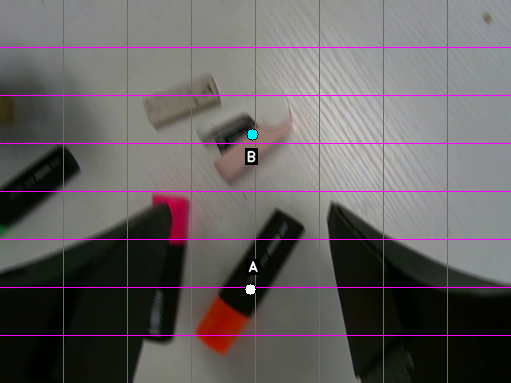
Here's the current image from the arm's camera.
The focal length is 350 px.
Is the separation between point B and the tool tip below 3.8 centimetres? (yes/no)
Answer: No
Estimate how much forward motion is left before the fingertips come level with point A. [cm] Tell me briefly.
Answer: 0.8 centimetres more.
